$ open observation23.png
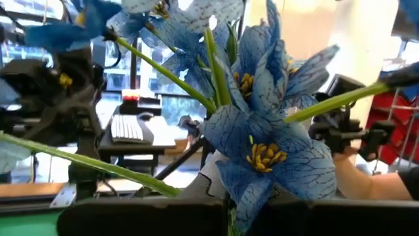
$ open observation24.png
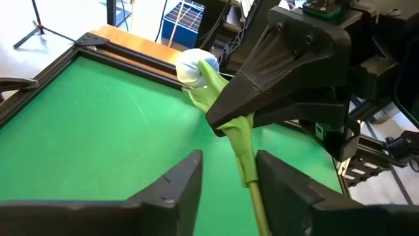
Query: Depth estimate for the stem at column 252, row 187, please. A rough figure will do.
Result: Its depth is about 10 cm.
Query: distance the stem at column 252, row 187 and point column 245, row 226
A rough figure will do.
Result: That's roughly 33 cm.
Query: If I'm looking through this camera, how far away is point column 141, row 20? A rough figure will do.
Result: Roughly 222 cm from the viewpoint.
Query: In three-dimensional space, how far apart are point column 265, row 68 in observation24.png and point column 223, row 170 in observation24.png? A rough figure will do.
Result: The distance is about 34 cm.
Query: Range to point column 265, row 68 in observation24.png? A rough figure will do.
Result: Close to 13 cm.
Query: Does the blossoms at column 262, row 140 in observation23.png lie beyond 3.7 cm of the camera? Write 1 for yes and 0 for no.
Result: 1
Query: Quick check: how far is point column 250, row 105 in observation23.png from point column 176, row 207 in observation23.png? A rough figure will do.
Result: Just about 6 cm.
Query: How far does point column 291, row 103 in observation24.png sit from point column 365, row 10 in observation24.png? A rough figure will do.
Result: Straight line: 6 cm.
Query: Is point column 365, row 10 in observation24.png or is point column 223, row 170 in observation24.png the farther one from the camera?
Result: Farther: point column 223, row 170 in observation24.png
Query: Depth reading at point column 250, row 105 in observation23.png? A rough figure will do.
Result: It's roughly 8 cm from the lens.
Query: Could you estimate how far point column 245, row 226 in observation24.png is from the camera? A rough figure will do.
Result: I'd estimate 39 cm.
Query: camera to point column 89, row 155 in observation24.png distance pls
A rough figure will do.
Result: The camera is 37 cm from point column 89, row 155 in observation24.png.
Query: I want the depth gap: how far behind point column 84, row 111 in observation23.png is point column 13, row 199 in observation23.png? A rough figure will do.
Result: The gap is 29 cm.
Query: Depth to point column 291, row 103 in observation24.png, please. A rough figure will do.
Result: It's roughly 13 cm from the lens.
